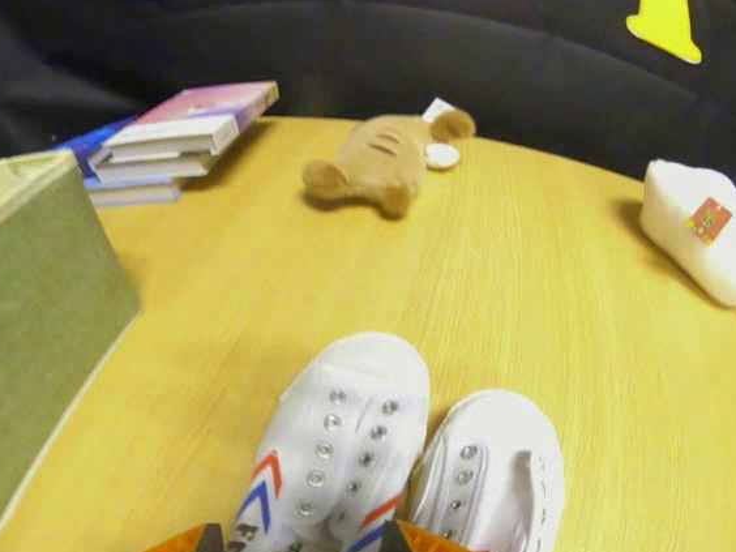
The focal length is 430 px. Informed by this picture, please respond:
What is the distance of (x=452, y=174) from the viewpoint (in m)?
0.523

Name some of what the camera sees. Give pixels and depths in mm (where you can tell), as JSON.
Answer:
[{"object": "white packet", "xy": [702, 231]}, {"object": "plush toy", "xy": [377, 166], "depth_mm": 427}]

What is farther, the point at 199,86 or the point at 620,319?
the point at 199,86

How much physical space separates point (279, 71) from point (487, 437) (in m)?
0.735

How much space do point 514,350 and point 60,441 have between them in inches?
13.72

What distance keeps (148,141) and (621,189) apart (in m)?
0.619

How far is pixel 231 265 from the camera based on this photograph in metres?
0.379

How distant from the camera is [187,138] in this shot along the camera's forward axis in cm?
42.1

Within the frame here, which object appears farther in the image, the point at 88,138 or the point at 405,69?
the point at 405,69

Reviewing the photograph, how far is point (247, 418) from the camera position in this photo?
0.821ft

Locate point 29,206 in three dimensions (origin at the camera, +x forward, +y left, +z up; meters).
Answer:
(0.196, 0.196, 0.061)

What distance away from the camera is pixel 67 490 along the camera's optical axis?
0.200m

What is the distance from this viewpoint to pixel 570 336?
314 millimetres

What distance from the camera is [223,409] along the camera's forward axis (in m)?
0.256

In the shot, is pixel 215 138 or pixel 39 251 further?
pixel 215 138

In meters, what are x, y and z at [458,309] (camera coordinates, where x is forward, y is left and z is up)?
(0.331, -0.071, -0.028)

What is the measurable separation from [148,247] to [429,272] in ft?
0.943

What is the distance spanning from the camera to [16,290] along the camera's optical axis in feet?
0.645
